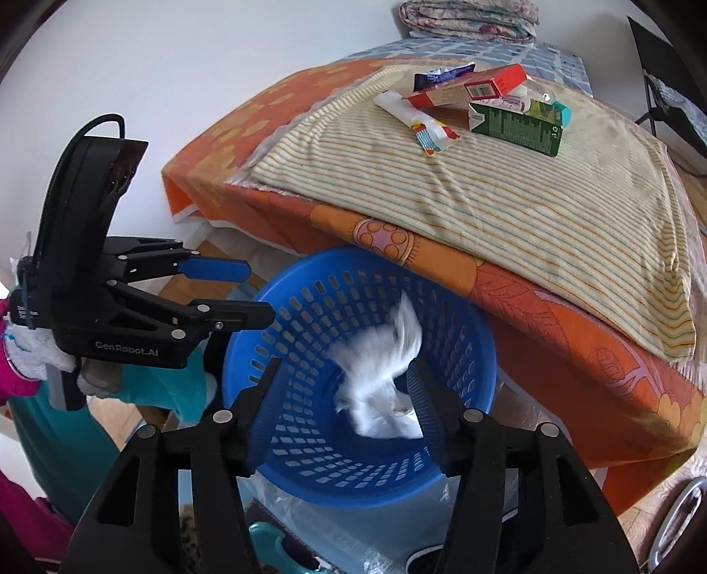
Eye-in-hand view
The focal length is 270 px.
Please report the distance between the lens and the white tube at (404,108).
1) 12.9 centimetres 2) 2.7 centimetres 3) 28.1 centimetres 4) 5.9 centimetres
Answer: 3
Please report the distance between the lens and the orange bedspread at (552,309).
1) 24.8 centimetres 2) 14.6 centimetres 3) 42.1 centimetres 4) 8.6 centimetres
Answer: 2
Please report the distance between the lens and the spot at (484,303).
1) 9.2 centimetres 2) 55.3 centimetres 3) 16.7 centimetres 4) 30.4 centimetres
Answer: 3
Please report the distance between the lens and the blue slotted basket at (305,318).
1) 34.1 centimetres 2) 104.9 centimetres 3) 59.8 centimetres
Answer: 1
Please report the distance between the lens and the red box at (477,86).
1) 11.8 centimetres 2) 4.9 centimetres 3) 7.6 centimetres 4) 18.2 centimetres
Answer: 4
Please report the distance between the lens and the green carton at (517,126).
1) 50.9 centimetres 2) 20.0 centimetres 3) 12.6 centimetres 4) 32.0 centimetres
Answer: 2
